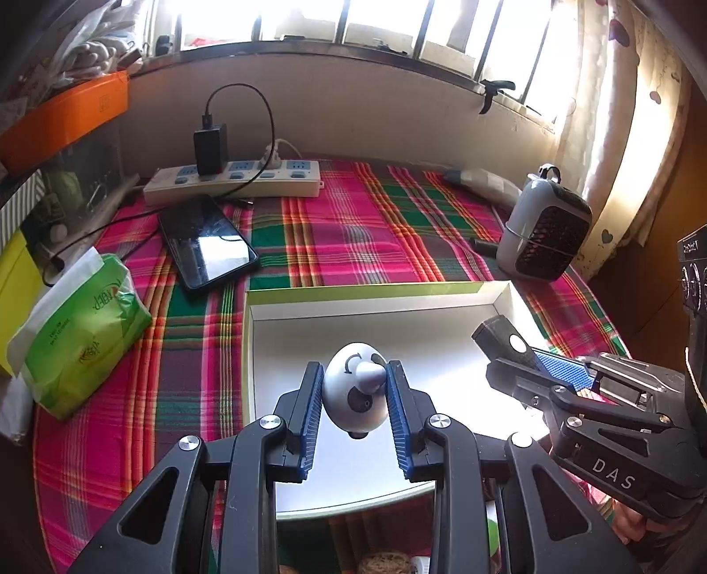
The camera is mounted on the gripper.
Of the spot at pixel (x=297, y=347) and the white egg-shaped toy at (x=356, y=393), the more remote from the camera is the spot at pixel (x=297, y=347).
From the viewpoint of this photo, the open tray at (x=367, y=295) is 20.8 centimetres away.
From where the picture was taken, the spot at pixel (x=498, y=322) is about 14.7 centimetres away.
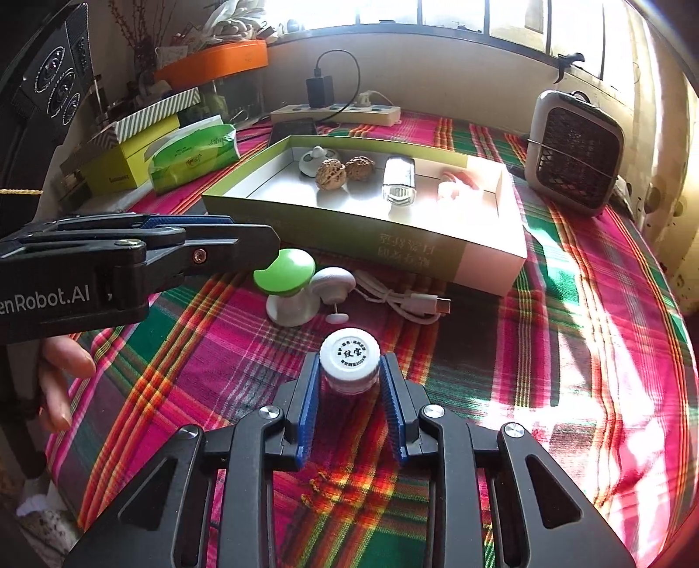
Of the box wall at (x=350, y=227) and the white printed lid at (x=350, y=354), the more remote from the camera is the box wall.
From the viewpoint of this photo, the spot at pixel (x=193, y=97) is 35.9 centimetres away.
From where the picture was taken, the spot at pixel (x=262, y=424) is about 7.1 centimetres away.
